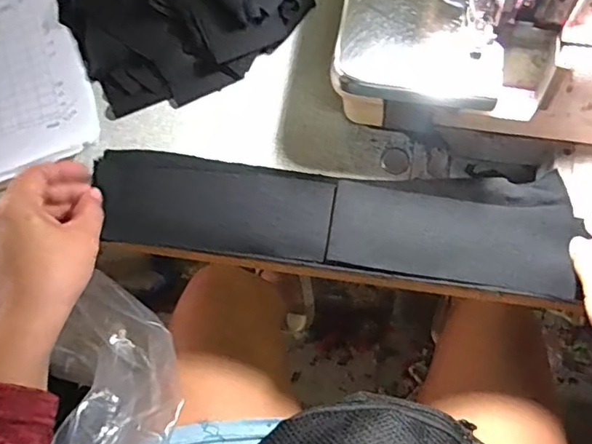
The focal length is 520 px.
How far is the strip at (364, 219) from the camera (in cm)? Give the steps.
Edge pixels: (102, 201), (580, 229)
Real span ≈ 39.0 cm
Apparent span = √((580 - 102)² + (229 - 201)²) = 479 px
Distance = focal length × real span / apparent span = 520 × 39.0 / 479 = 42.3 cm
